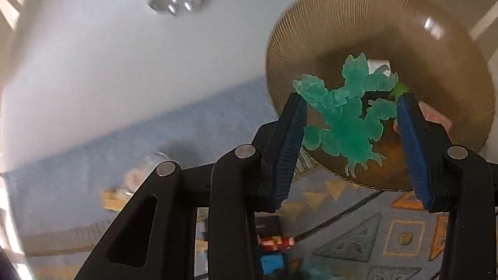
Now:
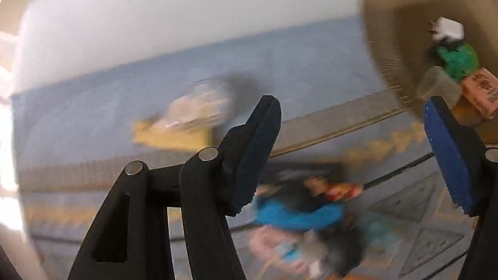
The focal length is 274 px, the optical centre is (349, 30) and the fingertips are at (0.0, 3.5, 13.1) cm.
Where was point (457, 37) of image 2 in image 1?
[384, 75]
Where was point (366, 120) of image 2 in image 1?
[296, 174]
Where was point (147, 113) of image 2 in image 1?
[110, 183]
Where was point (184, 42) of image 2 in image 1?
[130, 118]
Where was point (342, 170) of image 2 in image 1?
[279, 222]
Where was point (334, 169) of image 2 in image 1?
[270, 222]
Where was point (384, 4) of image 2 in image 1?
[305, 54]
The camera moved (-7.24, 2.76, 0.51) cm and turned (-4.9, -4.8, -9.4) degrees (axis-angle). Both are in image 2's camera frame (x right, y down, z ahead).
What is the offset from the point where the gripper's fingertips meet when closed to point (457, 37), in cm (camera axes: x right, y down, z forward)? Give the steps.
Same point in image 1: (384, 75)
Lens distortion: too large to triangulate
Depth ≈ 32.3 cm
Right of the camera ≈ 13.5 cm
Down from the camera ≈ 0.9 cm
From the fingertips = (right, down, depth) - fingertips = (13.5, 0.9, 32.3) - (0.0, 3.5, 13.1) = (13.5, -2.6, 19.2) cm
Between the fingers? no
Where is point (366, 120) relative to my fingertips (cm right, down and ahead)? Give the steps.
Same point in image 1: (296, 174)
Lens distortion: too large to triangulate
Depth ≈ 26.9 cm
Right of the camera ≈ 1.7 cm
Down from the camera ≈ 9.3 cm
From the fingertips = (right, down, depth) - fingertips = (1.7, 9.3, 26.9) - (0.0, 3.5, 13.1) = (1.7, 5.8, 13.8) cm
Between the fingers? no
